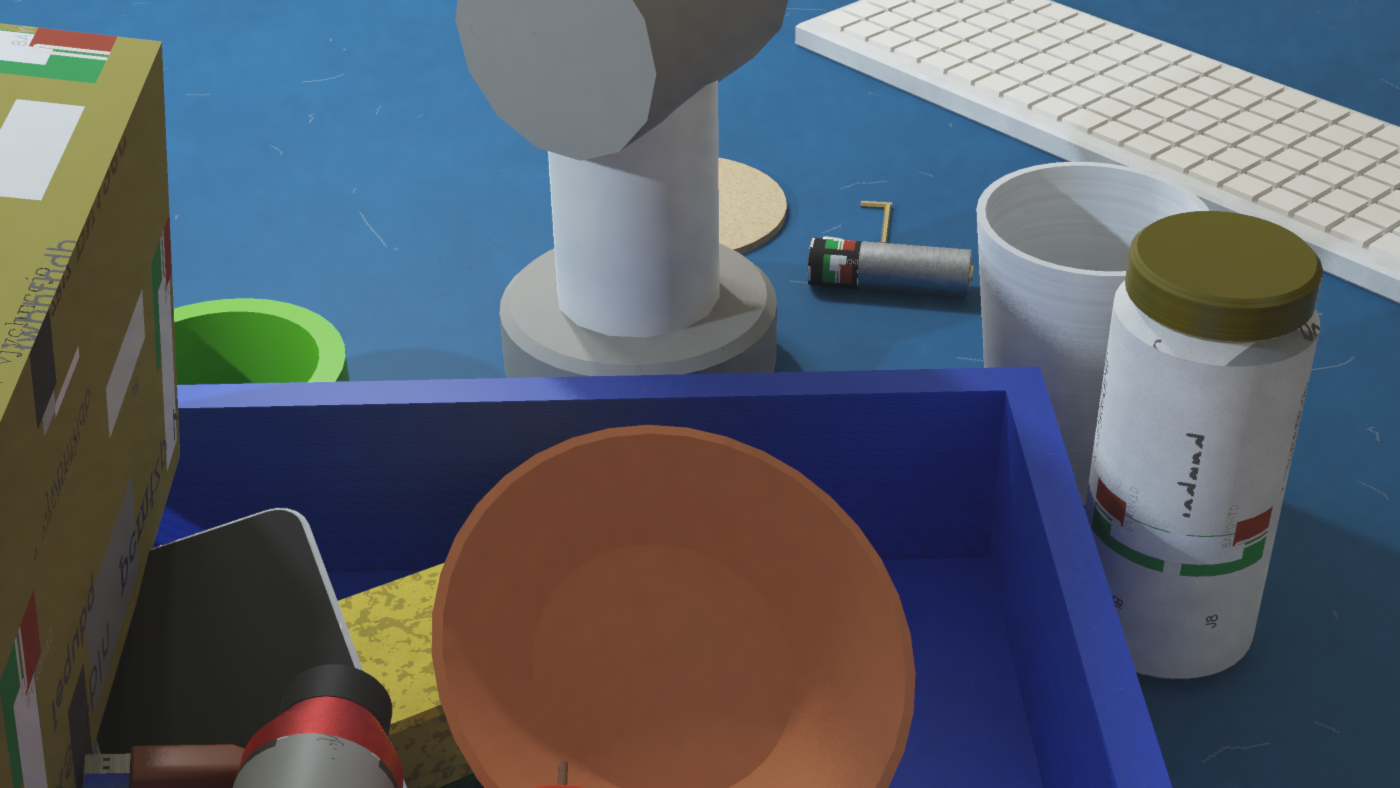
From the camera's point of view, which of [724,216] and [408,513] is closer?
[408,513]

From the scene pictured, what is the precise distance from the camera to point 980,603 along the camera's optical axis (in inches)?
24.49

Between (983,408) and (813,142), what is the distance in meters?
0.341

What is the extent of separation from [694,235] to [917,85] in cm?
30.5

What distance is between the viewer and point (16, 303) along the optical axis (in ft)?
1.314

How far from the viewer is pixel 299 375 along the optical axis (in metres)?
0.708

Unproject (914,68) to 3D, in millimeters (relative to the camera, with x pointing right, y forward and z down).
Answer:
(113, 956, -172)

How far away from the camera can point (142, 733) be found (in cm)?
50.9

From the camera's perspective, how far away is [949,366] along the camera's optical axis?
2.454 ft

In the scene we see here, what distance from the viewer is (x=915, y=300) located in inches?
31.14

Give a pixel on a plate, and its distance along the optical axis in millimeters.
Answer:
[670,624], 533 millimeters

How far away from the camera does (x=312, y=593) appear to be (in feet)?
1.772

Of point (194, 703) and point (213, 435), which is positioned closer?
point (194, 703)

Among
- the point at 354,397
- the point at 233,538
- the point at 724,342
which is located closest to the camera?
the point at 233,538

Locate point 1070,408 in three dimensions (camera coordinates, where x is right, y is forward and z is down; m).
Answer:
(0.131, 0.640, 0.005)

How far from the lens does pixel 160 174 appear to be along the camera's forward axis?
0.514 metres

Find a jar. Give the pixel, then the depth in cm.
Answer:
(1200, 431), 53.1 cm

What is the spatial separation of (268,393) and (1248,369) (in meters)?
0.314

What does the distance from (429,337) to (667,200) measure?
0.150 m
